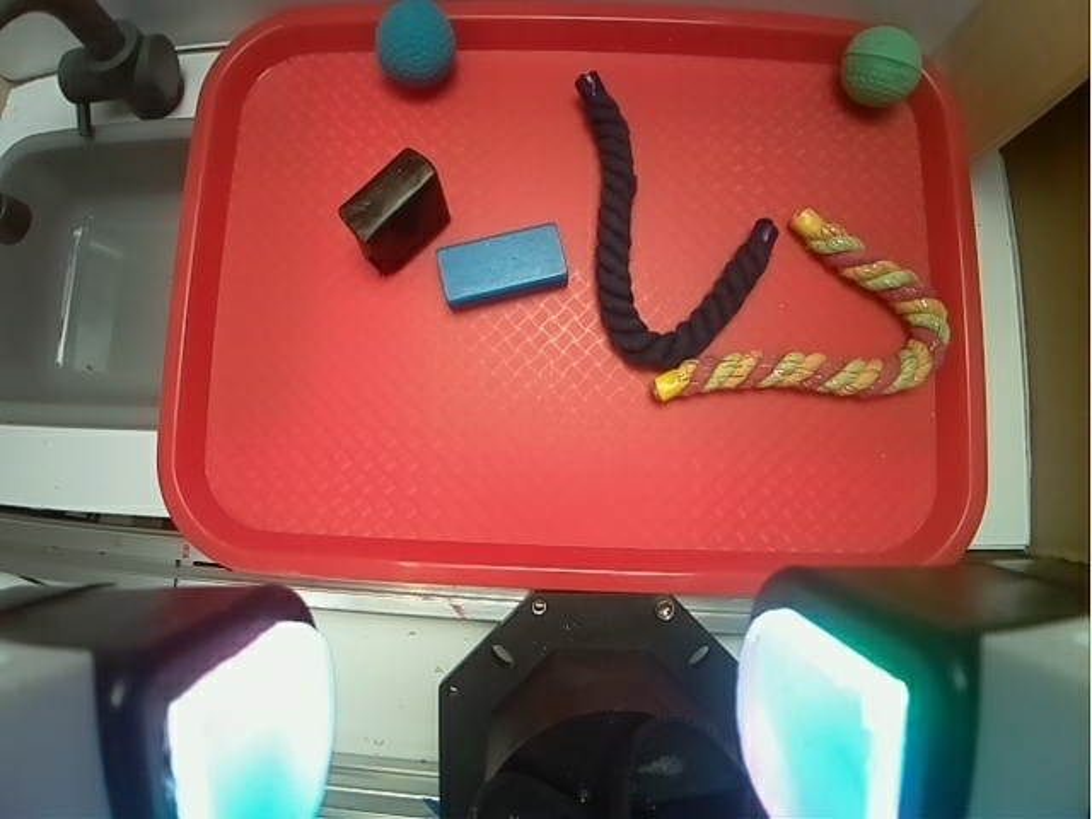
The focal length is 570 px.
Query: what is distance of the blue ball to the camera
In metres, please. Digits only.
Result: 0.280
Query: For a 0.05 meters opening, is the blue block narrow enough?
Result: yes
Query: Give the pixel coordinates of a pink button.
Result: pink button not visible
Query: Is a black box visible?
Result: yes
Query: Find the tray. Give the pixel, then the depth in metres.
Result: (514, 463), 0.287 meters
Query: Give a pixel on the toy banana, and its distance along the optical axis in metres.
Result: not in the image
